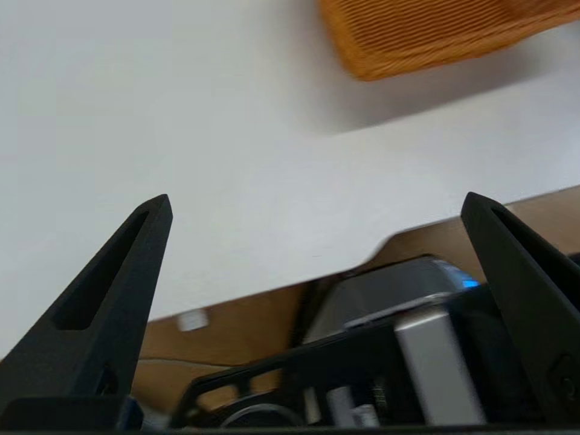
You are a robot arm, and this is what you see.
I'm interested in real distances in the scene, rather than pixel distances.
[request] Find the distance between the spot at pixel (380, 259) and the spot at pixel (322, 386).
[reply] around 14 centimeters
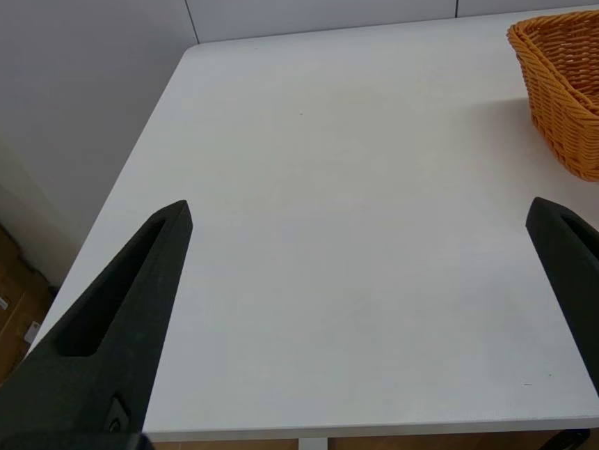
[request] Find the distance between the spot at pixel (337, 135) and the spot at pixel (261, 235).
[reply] around 16 centimeters
